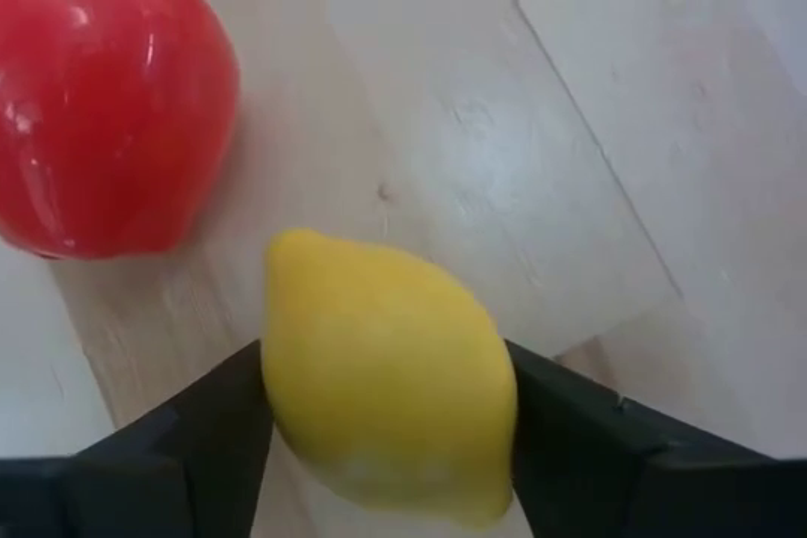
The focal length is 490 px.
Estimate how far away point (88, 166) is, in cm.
7.7
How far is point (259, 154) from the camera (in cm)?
11.9
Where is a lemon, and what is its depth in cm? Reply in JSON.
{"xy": [392, 381], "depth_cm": 7.0}
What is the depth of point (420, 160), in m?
0.114
